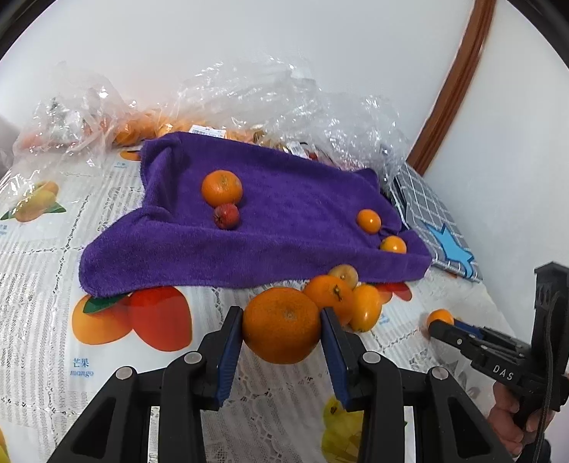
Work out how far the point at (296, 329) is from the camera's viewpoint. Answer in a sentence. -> Seen from the camera, the point at (296, 329) lies at a depth of 3.9 inches.
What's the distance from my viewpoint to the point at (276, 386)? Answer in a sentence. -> The z-distance from the camera to the point at (276, 386) is 4.8 inches.
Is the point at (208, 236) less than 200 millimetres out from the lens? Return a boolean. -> True
